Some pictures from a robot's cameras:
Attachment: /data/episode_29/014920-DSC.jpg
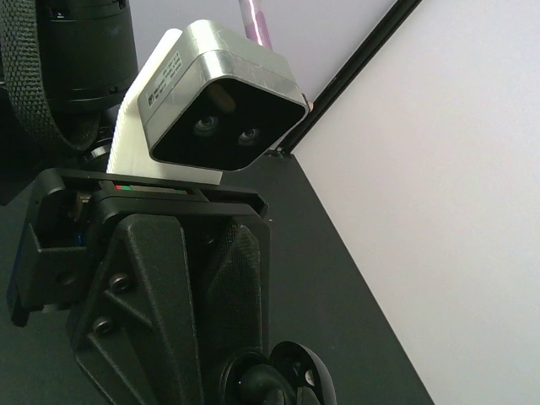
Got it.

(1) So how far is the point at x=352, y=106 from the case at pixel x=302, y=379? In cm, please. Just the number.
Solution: 80.5
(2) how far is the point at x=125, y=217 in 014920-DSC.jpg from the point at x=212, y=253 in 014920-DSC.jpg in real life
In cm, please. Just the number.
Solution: 3.7
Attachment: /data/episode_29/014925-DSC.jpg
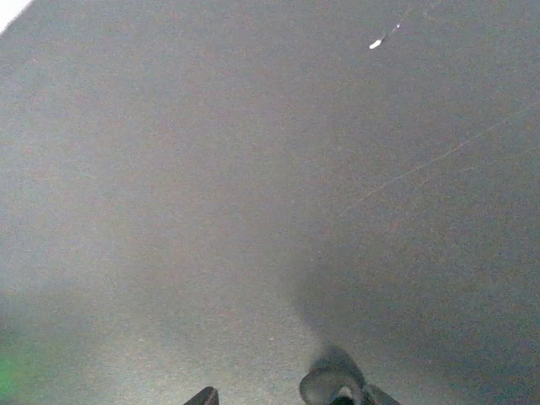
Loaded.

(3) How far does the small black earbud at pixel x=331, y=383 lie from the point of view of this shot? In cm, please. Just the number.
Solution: 14.5
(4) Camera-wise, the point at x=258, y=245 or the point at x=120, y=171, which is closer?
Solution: point at x=258, y=245
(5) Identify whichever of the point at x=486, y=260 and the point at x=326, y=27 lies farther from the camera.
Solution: point at x=326, y=27
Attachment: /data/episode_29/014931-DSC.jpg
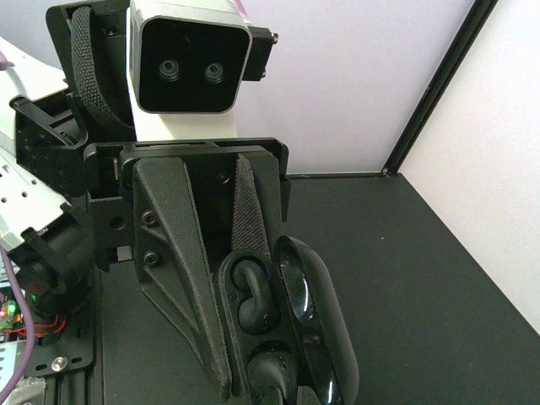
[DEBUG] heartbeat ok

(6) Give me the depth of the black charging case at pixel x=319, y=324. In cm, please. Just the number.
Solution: 11.7
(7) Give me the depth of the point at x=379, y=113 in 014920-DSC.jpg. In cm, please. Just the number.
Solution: 79.8
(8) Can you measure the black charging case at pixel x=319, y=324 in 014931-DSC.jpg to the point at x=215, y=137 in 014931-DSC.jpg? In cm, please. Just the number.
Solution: 10.2
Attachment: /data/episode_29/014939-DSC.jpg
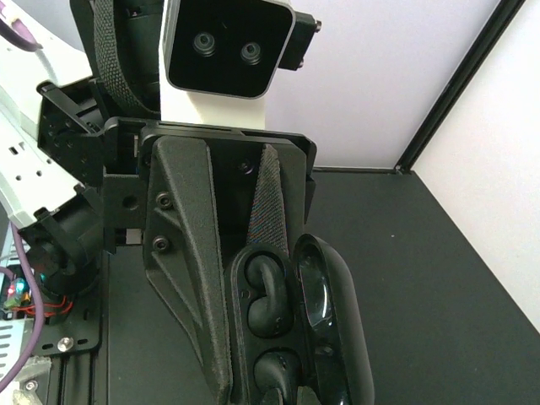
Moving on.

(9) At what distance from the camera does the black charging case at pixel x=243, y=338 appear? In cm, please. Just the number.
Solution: 11.2
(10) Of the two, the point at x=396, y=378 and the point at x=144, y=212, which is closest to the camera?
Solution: point at x=144, y=212
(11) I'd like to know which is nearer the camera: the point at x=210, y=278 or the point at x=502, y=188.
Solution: point at x=210, y=278
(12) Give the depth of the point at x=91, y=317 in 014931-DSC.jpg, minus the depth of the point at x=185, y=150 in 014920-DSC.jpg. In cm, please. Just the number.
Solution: 35.0
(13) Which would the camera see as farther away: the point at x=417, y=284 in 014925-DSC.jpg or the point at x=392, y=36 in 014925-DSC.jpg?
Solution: point at x=392, y=36 in 014925-DSC.jpg
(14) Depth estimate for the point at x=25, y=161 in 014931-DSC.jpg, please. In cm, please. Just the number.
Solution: 27.6
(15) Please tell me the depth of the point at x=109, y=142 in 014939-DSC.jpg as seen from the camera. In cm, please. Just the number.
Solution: 15.5
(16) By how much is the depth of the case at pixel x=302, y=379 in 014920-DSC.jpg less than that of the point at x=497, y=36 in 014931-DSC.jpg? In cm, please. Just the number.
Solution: 58.3
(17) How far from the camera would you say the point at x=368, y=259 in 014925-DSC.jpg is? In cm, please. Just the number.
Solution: 15.4
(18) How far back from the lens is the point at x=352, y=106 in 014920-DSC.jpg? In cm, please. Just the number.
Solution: 85.1
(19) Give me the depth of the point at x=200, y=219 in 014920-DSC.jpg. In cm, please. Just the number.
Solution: 13.3
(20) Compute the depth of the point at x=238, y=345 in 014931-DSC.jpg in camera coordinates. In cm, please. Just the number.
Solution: 12.3
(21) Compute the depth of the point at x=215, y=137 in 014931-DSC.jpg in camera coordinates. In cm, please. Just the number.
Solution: 17.7
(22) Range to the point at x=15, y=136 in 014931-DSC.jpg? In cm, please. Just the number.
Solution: 26.8
